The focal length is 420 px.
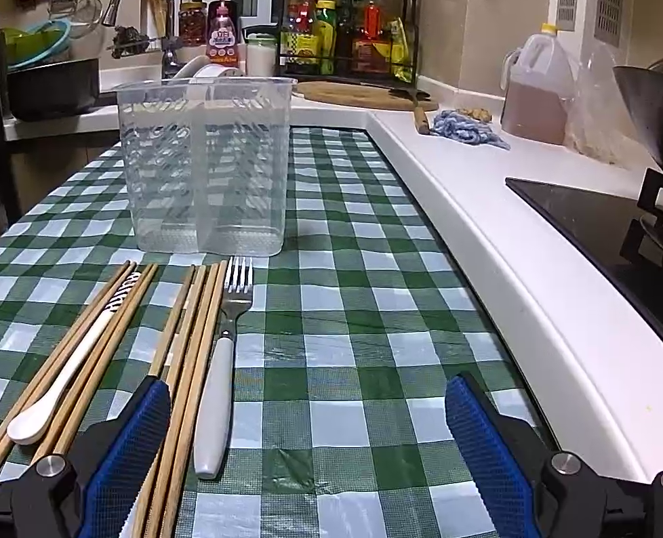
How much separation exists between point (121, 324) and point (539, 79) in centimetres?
81.9

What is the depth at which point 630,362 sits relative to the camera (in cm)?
19.3

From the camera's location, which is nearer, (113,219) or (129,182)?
(129,182)

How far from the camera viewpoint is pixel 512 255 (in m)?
0.292

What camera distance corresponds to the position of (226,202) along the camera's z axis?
35.1cm

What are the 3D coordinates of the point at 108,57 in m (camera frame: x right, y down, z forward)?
(-0.747, -0.727, 1.132)

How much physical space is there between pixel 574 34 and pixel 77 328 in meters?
1.017

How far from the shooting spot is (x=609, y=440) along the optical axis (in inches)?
5.96

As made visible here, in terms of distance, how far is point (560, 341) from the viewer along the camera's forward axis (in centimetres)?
20.7

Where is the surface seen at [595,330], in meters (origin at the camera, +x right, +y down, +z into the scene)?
(0.163, 0.037, 0.217)

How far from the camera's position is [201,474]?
179 millimetres

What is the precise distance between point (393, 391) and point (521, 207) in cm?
25.1

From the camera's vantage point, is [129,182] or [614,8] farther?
[614,8]

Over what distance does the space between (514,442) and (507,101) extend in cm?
84.4

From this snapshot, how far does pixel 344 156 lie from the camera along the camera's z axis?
0.673 m

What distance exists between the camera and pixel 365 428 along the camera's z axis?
219mm

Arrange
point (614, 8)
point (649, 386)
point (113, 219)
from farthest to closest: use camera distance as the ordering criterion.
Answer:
point (614, 8) → point (113, 219) → point (649, 386)

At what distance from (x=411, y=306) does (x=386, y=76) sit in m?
1.004

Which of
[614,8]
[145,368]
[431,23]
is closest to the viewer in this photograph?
[145,368]

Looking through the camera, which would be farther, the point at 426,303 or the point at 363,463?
the point at 426,303

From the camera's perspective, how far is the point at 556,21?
0.745m

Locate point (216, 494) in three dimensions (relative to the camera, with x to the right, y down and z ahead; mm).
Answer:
(-54, 110, 175)

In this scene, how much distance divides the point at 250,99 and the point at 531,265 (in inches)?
9.75
